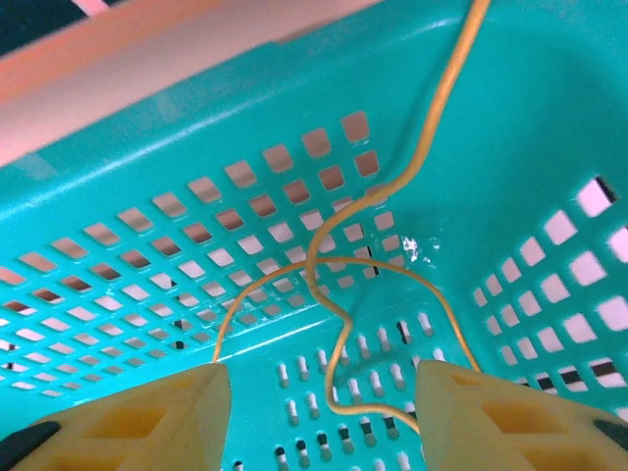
Query: The teal basket at 147,196: lateral and vertical shift needed to align the TCP? In centimetres, please. Roughly is fine.
Result: 4 centimetres to the left, then 4 centimetres up
Query: would 4 centimetres of forward travel leave the gripper short of the teal basket at 147,196
Yes or no?
Result: no
